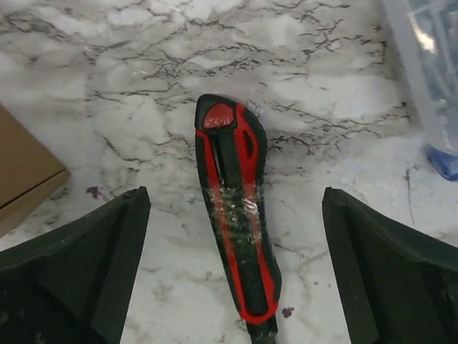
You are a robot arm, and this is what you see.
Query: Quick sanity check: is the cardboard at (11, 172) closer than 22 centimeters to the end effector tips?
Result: yes
